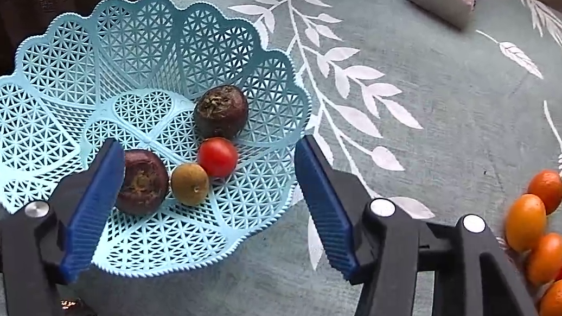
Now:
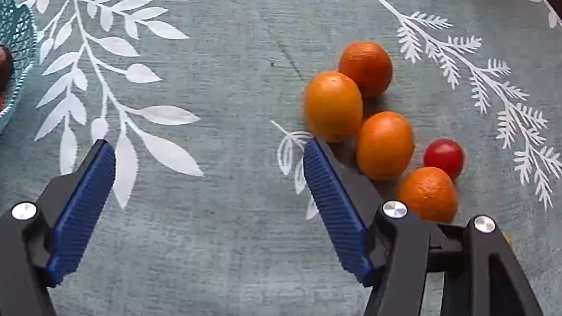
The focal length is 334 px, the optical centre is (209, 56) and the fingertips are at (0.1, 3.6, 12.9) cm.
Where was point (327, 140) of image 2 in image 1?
[516, 250]
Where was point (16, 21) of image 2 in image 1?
[255, 64]
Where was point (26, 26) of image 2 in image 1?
[275, 76]
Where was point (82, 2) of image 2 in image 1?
[310, 53]
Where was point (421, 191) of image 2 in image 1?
[559, 297]
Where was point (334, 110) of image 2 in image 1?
[532, 228]
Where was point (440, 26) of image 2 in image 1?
out of view
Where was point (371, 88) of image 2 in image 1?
[548, 211]
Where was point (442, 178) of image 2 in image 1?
out of view
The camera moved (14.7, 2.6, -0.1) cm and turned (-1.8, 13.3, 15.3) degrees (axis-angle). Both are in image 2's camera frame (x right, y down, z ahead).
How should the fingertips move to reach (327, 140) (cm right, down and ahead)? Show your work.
Match in image 1: (516, 250)
Lens distortion: too large to triangulate
Depth by eye ~ 18.7 cm
Right of the camera ~ 7.1 cm
Down from the camera ~ 5.1 cm
Offset = (right, down, depth) - fingertips = (7.1, 5.1, 18.7) - (0.1, 3.6, 12.9) = (7.0, 1.5, 5.8) cm
If I closed now, would that point be between the fingertips? no
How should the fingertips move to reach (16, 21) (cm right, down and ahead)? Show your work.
Match in image 1: (255, 64)
Lens distortion: too large to triangulate
Depth by eye ~ 25.8 cm
Right of the camera ~ -17.1 cm
Down from the camera ~ -3.0 cm
Offset = (right, down, depth) - fingertips = (-17.1, -3.0, 25.8) - (0.1, 3.6, 12.9) = (-17.2, -6.6, 12.9) cm
If I closed now, would that point be between the fingertips? no
